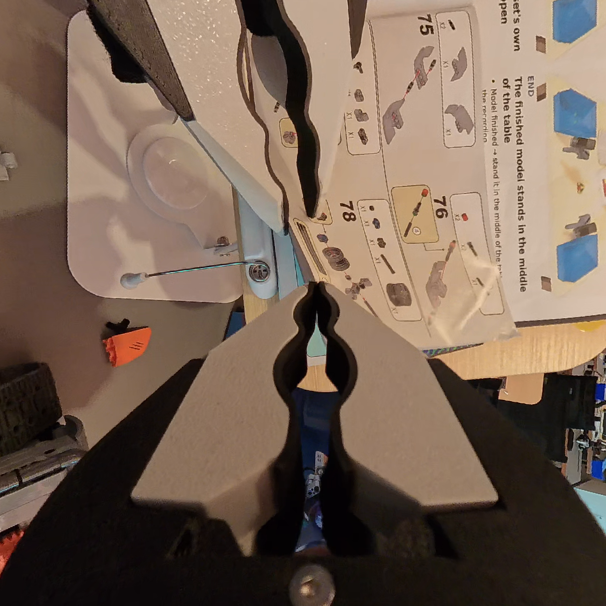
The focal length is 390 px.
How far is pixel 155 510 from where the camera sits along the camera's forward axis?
6.2 cm

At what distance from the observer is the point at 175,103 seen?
0.126 m

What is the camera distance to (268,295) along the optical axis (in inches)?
8.79

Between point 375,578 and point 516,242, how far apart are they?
22.3 centimetres

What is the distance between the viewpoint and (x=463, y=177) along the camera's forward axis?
221 mm

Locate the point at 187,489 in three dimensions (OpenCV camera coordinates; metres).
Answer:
(-0.019, 0.032, 0.064)

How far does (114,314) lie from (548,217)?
32.3cm

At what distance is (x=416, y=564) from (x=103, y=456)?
5.6 centimetres

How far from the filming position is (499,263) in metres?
0.225

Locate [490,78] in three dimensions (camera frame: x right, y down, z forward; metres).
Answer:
(0.106, -0.124, 0.217)

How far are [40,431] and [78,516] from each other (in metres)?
0.233

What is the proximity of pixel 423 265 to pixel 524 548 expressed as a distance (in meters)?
0.181

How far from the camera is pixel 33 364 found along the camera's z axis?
277 mm

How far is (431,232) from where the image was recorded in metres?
0.222

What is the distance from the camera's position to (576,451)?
11.094 ft

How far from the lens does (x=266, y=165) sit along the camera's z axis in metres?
0.150

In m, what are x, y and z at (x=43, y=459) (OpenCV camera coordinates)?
(-0.131, 0.081, 0.199)
